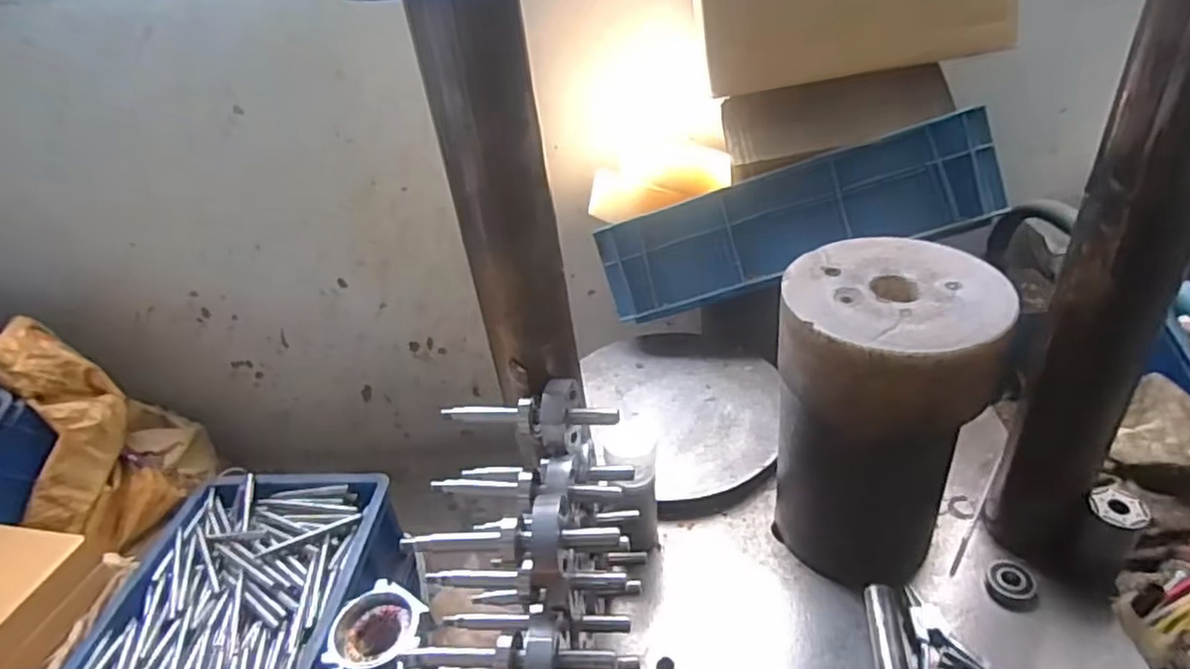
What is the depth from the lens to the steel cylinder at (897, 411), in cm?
53.3
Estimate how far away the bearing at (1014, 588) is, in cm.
54.2
